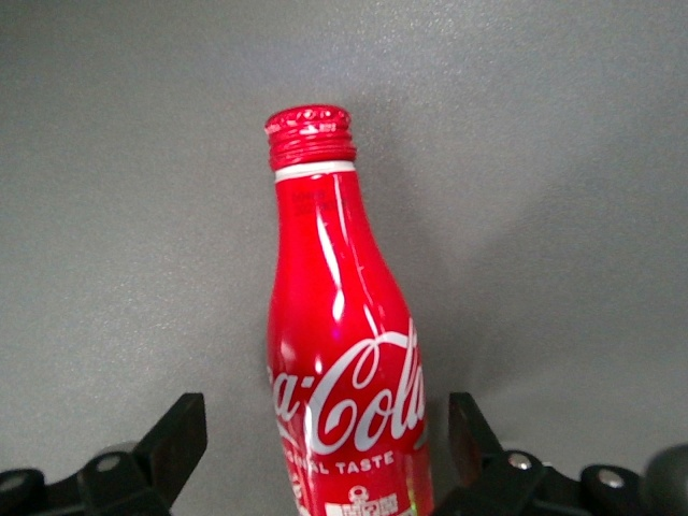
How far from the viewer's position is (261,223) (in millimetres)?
165

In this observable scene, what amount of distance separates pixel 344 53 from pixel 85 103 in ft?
0.35

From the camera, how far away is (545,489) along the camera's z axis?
0.09 meters

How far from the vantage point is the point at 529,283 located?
16.1cm

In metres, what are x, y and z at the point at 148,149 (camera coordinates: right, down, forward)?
(-0.080, -0.044, 0.165)

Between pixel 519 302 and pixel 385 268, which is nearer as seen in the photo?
pixel 385 268

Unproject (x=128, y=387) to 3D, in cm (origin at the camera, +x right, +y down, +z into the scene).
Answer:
(-9.4, 5.5, 17.6)

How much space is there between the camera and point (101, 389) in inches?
6.96

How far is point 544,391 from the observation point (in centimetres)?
16.5

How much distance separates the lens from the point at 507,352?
0.17 m

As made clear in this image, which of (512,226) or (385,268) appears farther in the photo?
(512,226)

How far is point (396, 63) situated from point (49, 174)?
14.6cm

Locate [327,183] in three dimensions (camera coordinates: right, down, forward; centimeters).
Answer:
(-0.7, -2.3, 12.8)

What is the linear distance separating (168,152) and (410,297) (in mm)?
112

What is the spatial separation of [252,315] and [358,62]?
0.11m

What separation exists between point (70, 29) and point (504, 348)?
0.21m

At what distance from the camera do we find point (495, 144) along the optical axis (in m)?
0.16

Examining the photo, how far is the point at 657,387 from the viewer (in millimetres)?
163

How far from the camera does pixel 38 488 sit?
0.09m

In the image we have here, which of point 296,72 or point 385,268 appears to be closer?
point 385,268

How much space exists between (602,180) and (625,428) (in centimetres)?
10.0
